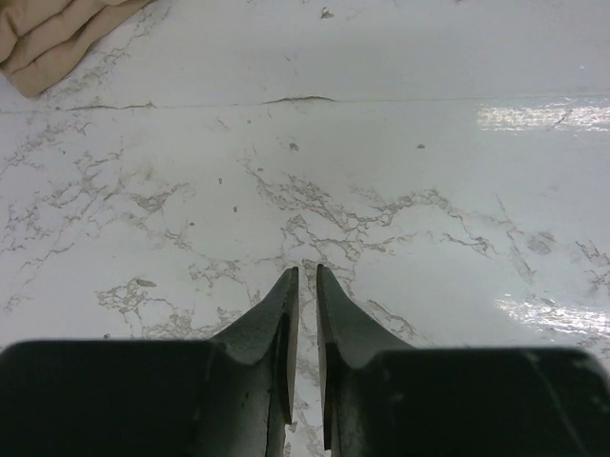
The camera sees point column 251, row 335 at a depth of 8 cm.
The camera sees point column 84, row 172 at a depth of 30 cm.
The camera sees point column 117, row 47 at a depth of 28 cm.
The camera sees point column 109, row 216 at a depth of 30 cm.
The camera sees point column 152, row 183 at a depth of 28 cm.
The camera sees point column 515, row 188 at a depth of 20 cm.
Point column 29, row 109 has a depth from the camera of 32 cm.
